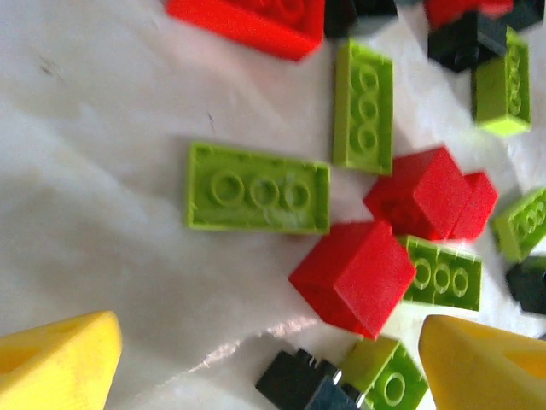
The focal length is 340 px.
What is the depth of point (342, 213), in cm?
17.1
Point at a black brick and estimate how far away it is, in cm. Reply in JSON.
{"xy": [299, 380], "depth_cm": 12.9}
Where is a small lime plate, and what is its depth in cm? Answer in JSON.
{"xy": [440, 273], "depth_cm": 17.9}
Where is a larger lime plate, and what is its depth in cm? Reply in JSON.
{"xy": [256, 188], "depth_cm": 13.8}
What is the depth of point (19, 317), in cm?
10.4
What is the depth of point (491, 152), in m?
0.245
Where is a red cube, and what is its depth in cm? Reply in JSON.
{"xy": [354, 273], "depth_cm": 13.1}
